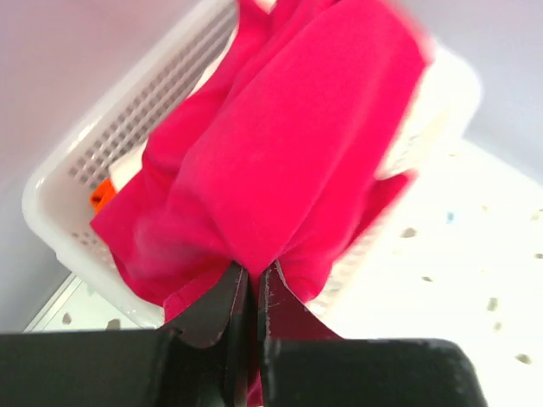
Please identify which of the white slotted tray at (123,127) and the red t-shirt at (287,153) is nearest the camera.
The red t-shirt.

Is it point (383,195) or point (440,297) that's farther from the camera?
Point (440,297).

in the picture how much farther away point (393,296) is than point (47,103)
105 mm.

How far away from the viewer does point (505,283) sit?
366 mm.

